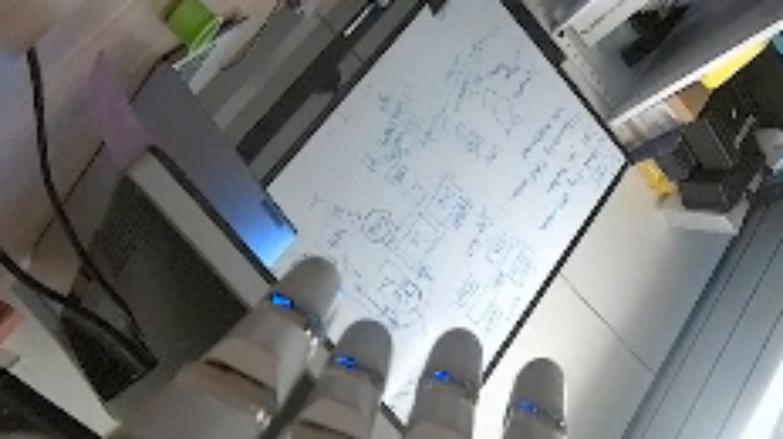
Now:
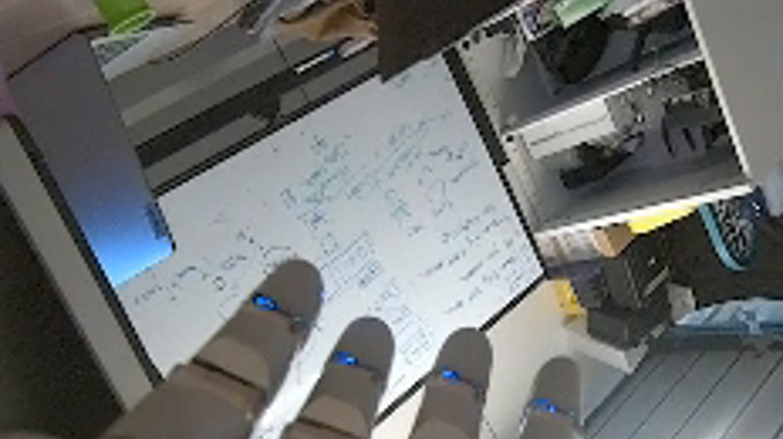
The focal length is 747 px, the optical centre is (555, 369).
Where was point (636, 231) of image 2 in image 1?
[710, 86]
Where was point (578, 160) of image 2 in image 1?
[634, 32]
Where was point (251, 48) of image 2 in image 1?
[299, 27]
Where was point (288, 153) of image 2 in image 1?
[358, 118]
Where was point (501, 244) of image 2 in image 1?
[578, 144]
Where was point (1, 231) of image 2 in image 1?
[171, 250]
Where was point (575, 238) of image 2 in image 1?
[650, 113]
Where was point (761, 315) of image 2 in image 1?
out of view
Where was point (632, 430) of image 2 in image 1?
[751, 290]
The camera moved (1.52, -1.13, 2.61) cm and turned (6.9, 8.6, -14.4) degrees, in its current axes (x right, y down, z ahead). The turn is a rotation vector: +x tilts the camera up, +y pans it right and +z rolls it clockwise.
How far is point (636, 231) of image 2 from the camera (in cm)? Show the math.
In image 1: (710, 86)
Lens distortion: small, but non-square pixels can throw off triangulation
Estimated depth ≈ 230.7 cm
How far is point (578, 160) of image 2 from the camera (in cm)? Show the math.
In image 1: (634, 32)
Lens distortion: small, but non-square pixels can throw off triangulation
Estimated depth ≈ 236.3 cm
